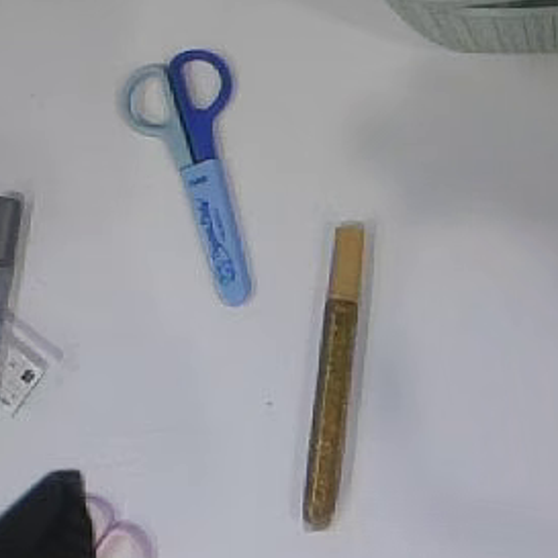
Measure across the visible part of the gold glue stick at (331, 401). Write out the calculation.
True size: about 13.1 cm
Edges: (318, 529), (350, 226)
Size in pixels = sqrt((350 - 318)^2 + (529 - 226)^2) = 305 px
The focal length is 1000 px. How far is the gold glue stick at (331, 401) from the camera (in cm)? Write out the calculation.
Distance from the camera = focal length * true size / size in pixels = 1000 * 13.1 / 305 = 43.0 cm
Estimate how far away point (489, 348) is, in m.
0.428
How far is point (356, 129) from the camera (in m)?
0.456
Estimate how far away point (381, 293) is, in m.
0.442
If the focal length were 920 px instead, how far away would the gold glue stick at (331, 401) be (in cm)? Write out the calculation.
Distance from the camera = focal length * true size / size in pixels = 920 * 13.1 / 305 = 39.5 cm
